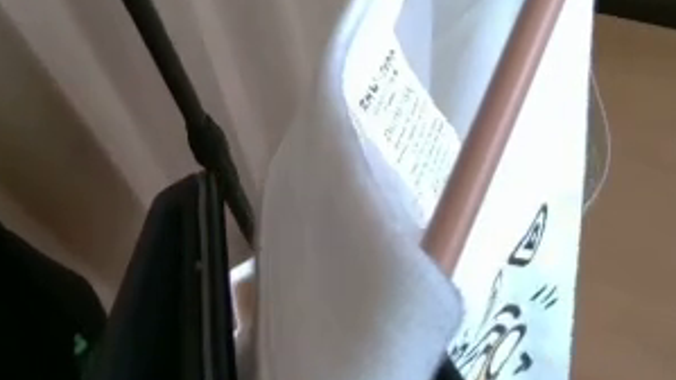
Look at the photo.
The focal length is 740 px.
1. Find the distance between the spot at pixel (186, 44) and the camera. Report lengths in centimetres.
93.5 cm
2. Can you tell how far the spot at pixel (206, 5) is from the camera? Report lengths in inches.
37.1 in
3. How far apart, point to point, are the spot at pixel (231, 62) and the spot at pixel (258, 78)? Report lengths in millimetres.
96 mm
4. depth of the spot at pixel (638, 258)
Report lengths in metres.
1.450 m
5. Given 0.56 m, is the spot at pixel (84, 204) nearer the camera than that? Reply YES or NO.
NO
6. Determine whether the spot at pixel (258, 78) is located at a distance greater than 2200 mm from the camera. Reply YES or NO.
NO
